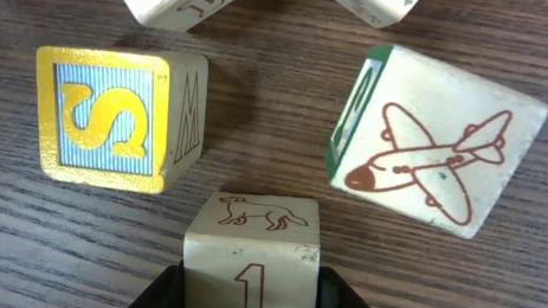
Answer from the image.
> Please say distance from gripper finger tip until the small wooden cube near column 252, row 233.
0.6 inches.
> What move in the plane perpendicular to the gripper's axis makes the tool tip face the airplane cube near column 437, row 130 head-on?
Shift it 1.4 inches to the right and 1.7 inches up.
